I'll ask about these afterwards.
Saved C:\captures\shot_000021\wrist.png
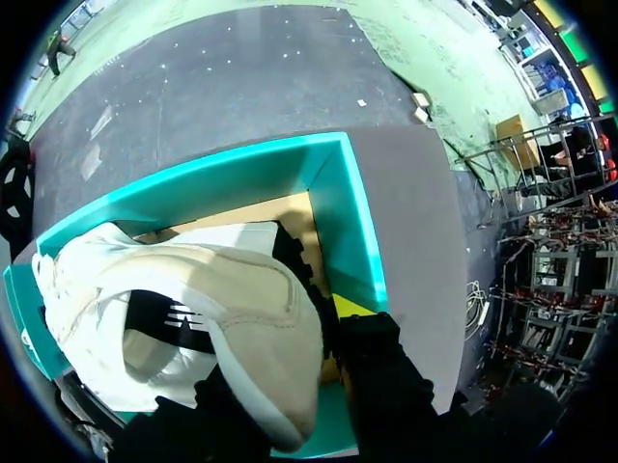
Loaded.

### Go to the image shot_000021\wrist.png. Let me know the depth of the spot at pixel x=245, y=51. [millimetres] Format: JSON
{"answer_mm": 1017}

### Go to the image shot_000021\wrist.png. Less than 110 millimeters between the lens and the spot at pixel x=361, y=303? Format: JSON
{"answer": false}

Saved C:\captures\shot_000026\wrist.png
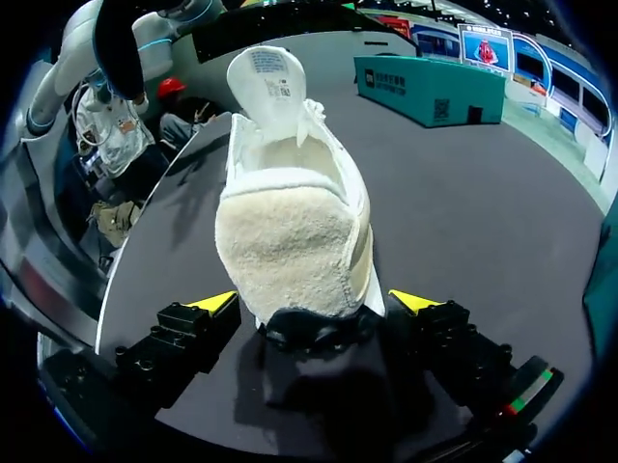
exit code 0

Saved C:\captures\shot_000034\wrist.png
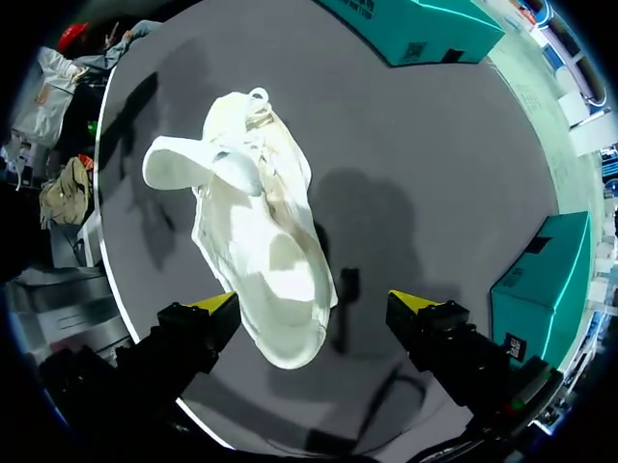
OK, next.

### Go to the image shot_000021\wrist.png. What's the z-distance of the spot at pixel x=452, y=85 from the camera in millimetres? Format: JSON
{"answer_mm": 1415}

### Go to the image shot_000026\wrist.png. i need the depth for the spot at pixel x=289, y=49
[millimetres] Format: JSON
{"answer_mm": 1711}

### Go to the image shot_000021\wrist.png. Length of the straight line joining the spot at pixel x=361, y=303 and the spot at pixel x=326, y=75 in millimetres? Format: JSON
{"answer_mm": 1456}

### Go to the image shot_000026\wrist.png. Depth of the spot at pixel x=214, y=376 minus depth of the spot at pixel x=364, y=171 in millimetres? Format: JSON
{"answer_mm": -140}

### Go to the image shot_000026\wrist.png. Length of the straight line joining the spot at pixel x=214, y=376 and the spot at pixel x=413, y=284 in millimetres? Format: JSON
{"answer_mm": 174}

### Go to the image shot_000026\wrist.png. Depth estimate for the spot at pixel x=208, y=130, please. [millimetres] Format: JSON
{"answer_mm": 656}

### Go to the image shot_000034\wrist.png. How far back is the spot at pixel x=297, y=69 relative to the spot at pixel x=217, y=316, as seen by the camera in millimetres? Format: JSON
{"answer_mm": 173}

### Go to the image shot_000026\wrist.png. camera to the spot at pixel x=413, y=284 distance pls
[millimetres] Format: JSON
{"answer_mm": 140}

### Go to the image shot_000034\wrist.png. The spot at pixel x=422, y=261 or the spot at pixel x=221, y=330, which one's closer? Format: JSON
{"answer": "spot at pixel x=221, y=330"}

